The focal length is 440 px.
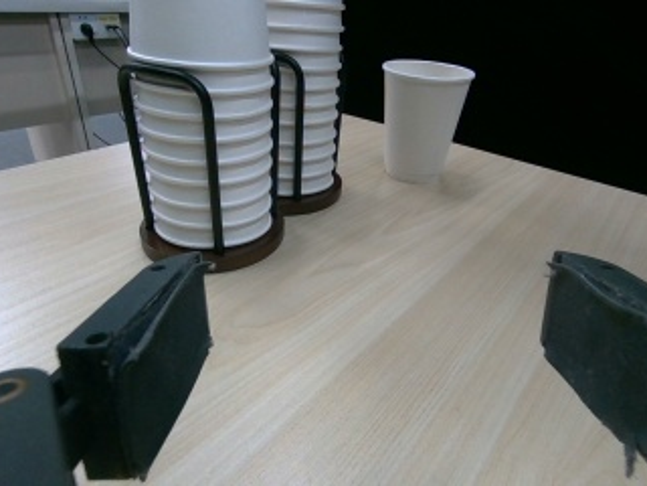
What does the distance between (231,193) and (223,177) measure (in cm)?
1.3

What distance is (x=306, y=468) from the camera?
0.186 metres

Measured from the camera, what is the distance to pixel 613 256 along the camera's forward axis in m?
0.348

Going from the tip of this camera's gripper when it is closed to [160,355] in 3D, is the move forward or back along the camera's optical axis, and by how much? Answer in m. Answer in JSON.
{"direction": "back", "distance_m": 0.038}

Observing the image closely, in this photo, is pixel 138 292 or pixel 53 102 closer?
pixel 138 292

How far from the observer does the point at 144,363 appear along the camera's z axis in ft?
0.229

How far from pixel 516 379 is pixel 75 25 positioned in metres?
1.715

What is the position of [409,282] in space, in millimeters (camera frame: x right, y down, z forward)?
(60, 27, 305)

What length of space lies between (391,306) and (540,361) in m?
0.093

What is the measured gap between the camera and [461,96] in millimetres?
413

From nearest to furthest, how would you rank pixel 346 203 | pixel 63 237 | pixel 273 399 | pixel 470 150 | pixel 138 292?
pixel 138 292 < pixel 273 399 < pixel 63 237 < pixel 346 203 < pixel 470 150

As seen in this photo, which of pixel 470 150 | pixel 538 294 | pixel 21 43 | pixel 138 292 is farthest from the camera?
pixel 21 43

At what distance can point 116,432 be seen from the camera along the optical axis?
0.066 metres

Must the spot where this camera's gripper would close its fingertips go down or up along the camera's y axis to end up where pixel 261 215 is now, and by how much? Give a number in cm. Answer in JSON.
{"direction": "up", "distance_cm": 2.7}

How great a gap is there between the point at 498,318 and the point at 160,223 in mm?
234

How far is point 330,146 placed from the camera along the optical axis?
38.6 cm

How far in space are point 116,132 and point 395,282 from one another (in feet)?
5.584

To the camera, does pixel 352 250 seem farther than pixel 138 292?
Yes

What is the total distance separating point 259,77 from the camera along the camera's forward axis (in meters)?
0.270

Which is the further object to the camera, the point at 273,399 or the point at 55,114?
the point at 55,114

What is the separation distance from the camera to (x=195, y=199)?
286mm

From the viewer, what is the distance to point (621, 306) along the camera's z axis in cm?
7.5

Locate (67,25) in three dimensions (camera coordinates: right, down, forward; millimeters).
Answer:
(-824, -702, 1442)

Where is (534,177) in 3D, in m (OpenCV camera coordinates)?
(0.243, -0.076, 0.493)

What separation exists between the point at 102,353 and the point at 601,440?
0.229 meters

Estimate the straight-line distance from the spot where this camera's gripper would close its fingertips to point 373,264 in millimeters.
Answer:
211

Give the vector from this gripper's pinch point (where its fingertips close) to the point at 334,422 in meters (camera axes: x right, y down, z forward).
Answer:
(-0.009, 0.077, 0.093)
